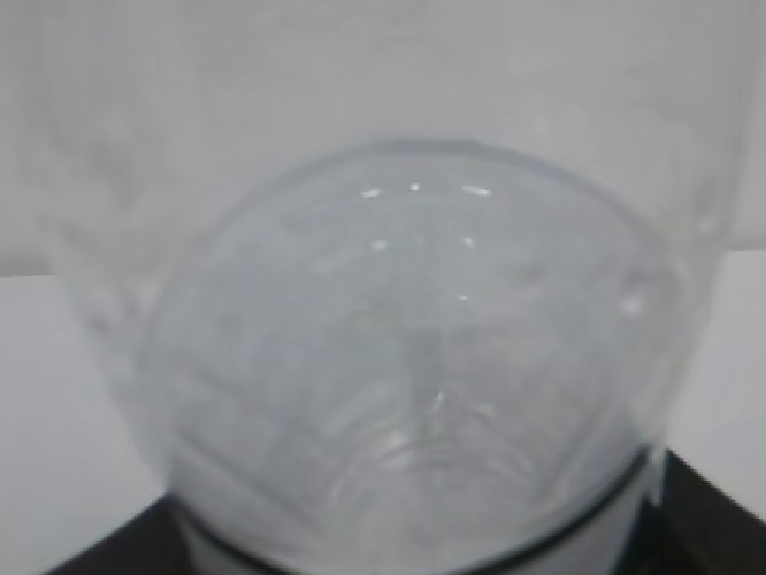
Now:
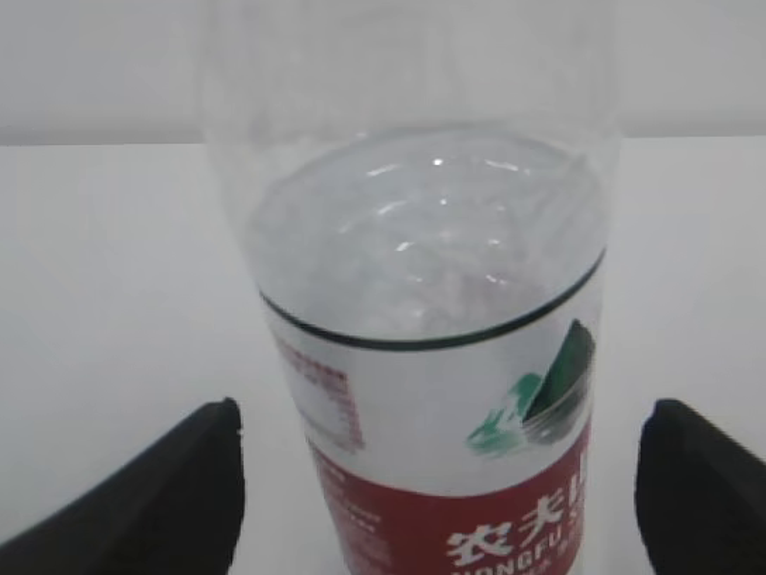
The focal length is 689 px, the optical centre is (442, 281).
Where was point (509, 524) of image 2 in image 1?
out of view
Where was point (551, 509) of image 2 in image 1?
out of view
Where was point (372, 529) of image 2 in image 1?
out of view
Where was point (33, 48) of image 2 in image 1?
out of view
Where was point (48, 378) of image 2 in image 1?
out of view
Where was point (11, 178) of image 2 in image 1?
out of view
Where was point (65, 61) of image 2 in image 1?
out of view
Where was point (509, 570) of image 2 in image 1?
out of view
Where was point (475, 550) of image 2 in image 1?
out of view
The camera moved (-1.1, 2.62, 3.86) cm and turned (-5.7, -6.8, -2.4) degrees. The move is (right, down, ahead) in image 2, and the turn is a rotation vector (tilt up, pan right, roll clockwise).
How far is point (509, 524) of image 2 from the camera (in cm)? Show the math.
In image 1: out of view, so can't triangulate
Depth ≈ 13.2 cm
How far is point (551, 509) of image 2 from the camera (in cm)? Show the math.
In image 1: out of view, so can't triangulate
Depth ≈ 13.7 cm
